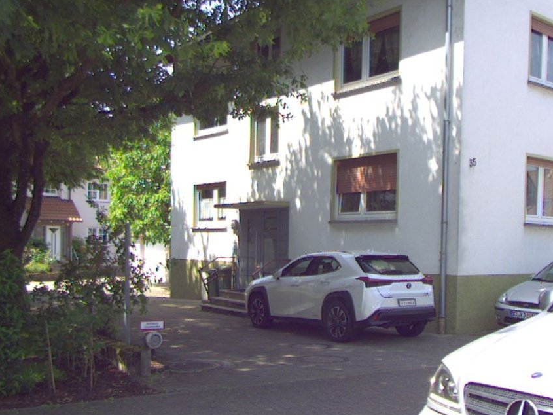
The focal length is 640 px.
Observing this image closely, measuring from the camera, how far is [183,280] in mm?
20679

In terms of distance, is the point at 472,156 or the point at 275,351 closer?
the point at 275,351

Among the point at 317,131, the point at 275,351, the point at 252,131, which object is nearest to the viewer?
the point at 275,351

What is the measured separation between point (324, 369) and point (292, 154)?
868cm

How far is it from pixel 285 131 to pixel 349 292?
244 inches

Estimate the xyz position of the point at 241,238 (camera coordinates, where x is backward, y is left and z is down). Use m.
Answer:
(-17.14, 0.92, 0.81)

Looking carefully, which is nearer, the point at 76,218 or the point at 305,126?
the point at 305,126

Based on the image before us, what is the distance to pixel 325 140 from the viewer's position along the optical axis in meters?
14.7

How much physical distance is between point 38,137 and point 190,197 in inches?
419

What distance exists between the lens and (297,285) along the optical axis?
11617 millimetres

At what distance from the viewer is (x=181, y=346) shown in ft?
31.1

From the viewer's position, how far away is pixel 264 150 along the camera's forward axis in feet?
54.7

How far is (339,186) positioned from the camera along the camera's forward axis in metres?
14.4

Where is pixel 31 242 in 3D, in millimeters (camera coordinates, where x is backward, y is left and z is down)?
(-35103, 13371, 1861)

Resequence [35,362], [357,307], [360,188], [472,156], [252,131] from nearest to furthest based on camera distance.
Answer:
[35,362] → [357,307] → [472,156] → [360,188] → [252,131]

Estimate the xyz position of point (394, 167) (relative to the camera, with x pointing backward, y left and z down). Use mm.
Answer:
(-12972, -2347, -765)

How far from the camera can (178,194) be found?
21.1m

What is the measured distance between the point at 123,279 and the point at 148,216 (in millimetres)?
20268

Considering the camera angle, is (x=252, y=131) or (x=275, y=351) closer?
(x=275, y=351)

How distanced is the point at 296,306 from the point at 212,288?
7021mm

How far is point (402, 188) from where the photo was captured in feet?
41.9

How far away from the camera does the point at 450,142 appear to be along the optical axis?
11.9 meters

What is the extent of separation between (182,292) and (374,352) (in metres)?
12.5
